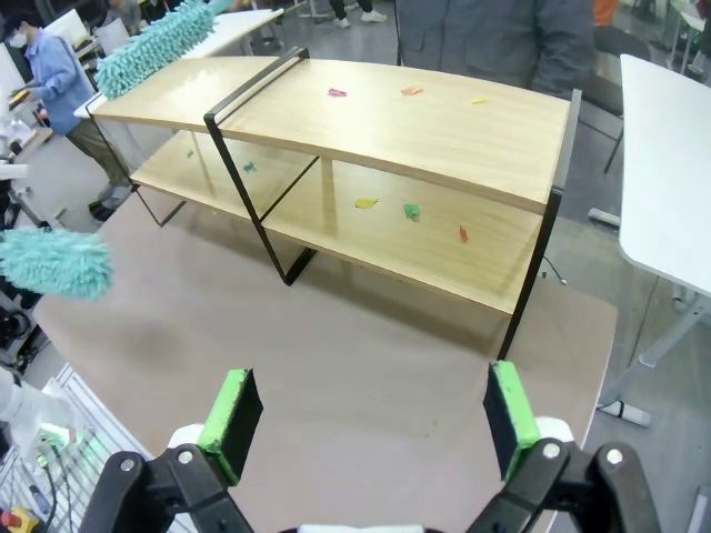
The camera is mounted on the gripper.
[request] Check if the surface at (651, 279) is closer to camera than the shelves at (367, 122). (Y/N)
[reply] N
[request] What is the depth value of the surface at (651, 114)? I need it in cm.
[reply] 92.3 cm
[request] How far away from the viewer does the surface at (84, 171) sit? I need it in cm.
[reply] 293.6 cm
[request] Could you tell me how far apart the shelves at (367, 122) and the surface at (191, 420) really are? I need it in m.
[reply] 0.529 m
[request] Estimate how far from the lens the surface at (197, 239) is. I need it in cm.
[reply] 84.6 cm
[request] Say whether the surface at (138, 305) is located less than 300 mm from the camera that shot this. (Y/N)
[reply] N
